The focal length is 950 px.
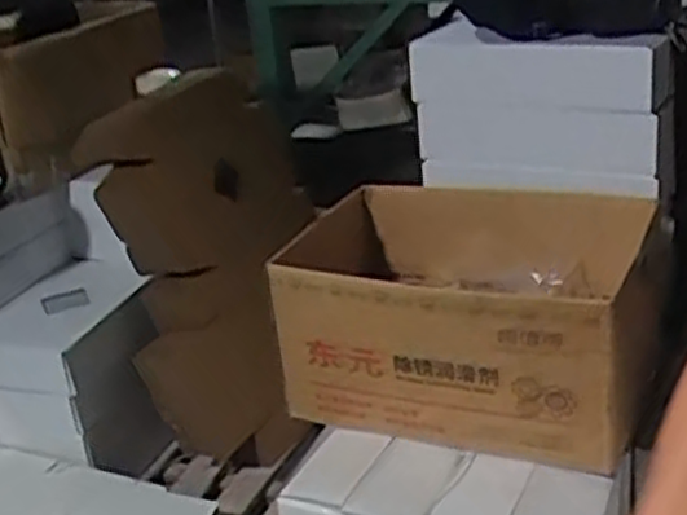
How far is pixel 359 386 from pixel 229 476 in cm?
69.6

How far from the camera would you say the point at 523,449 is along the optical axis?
105.6cm

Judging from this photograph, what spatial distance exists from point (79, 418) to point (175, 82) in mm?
733

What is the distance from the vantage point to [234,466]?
1.730 meters

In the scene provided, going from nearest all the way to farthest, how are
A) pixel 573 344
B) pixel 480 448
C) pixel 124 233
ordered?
pixel 573 344
pixel 480 448
pixel 124 233

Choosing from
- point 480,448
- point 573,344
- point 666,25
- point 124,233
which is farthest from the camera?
point 124,233

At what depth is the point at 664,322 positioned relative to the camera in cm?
121.0

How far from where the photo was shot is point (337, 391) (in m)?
1.137

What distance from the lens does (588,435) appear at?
3.299 feet

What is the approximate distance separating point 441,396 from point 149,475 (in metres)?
0.757

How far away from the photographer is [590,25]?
4.027 ft

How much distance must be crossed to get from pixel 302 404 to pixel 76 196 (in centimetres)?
81.7

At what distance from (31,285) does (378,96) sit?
4.383ft

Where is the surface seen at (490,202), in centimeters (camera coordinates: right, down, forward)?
(19.7, -7.3, 126.8)

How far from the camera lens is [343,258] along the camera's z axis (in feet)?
4.067

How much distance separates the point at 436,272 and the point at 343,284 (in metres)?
0.268

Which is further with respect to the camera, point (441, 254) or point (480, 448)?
point (441, 254)

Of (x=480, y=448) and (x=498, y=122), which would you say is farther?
(x=498, y=122)

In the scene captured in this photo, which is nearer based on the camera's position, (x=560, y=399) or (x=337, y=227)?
(x=560, y=399)

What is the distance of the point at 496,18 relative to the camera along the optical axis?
122.5cm

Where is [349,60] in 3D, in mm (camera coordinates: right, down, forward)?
(19, -585, 2816)

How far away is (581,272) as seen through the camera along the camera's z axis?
1224 mm

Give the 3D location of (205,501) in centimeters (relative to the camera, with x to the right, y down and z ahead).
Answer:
(-24.1, 42.5, 165.2)
